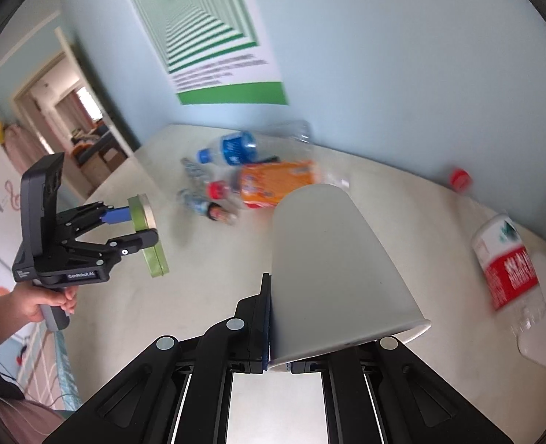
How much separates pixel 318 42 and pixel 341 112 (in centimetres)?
12.3

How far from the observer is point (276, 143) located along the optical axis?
1.467ft

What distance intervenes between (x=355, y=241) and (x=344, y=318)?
4.0 cm

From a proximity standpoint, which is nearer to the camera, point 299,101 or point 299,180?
point 299,180

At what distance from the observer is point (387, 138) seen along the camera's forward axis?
0.30 meters

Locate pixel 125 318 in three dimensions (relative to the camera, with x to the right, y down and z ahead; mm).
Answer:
(-240, 155, 283)

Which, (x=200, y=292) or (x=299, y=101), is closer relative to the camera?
(x=200, y=292)

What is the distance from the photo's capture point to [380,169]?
32.0 centimetres

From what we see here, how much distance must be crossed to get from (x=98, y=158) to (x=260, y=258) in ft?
13.06

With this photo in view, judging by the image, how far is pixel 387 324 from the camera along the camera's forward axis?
60mm

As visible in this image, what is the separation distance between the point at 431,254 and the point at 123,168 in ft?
3.08

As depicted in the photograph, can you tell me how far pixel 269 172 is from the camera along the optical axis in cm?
29.1

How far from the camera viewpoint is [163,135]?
0.76m

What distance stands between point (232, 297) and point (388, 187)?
26.0 cm

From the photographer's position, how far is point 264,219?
32.4 centimetres

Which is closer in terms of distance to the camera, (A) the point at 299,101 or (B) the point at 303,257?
(B) the point at 303,257

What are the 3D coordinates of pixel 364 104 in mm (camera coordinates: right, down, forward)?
(135, -176, 284)

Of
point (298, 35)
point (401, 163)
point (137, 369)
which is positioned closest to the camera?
point (137, 369)

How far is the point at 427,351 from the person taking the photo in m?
0.15

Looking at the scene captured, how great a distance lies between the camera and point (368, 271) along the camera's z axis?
0.265ft

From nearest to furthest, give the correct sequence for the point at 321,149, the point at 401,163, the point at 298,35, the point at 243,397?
the point at 243,397 → the point at 298,35 → the point at 401,163 → the point at 321,149

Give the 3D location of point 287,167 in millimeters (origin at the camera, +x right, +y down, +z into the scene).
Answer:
(19, -71, 285)

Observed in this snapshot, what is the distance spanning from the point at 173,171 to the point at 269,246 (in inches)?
14.51
